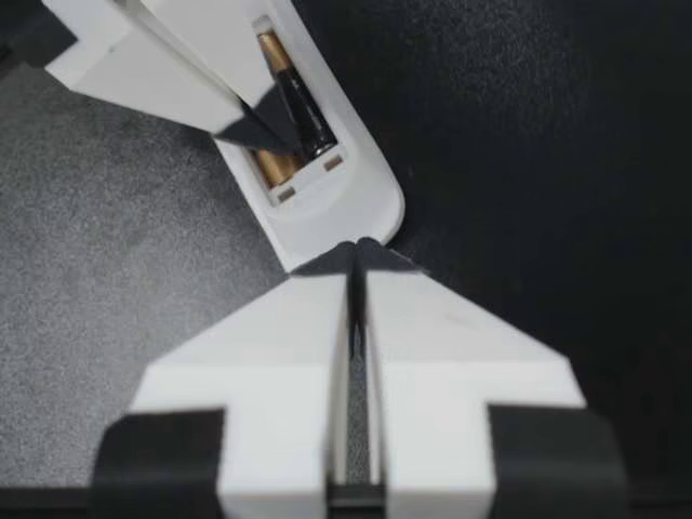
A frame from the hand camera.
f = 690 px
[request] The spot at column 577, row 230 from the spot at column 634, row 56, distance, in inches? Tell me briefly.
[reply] Approximately 2.4 inches.
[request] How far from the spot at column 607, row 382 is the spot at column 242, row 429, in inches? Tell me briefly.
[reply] It comes to 7.5 inches.
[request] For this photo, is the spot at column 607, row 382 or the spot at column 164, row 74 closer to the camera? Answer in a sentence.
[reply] It looks like the spot at column 164, row 74 is nearer.
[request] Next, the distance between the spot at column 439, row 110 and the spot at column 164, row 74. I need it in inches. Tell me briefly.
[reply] Best guess: 4.6 inches.
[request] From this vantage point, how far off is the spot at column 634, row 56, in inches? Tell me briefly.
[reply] It's roughly 9.1 inches from the lens.
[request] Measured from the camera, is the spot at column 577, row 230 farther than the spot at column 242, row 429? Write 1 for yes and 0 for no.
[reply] 1
